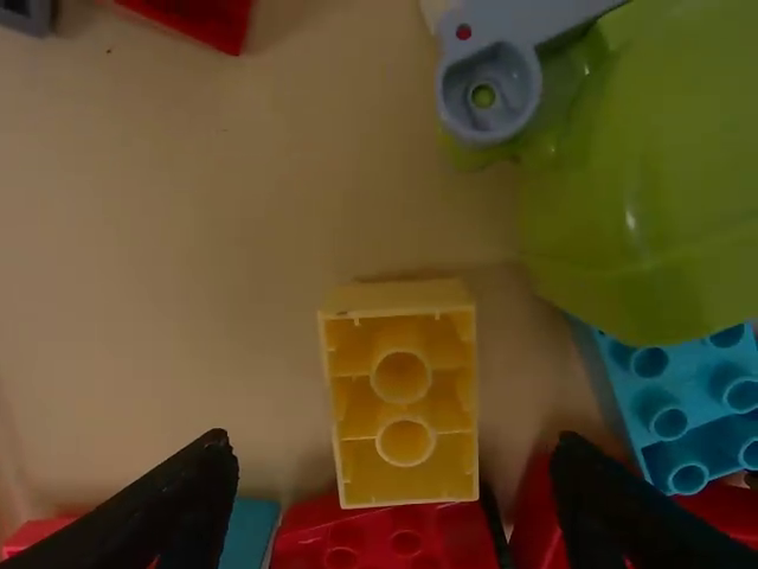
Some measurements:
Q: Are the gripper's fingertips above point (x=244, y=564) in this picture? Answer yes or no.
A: Yes.
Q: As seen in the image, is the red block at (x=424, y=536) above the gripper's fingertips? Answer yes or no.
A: No.
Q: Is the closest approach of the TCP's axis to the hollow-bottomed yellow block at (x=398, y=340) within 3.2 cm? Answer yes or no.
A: Yes.
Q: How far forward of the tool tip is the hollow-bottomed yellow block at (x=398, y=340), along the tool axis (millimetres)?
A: Approximately 14 mm.
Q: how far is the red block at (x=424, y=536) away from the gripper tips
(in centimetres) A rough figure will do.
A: 3 cm from the fingertips.
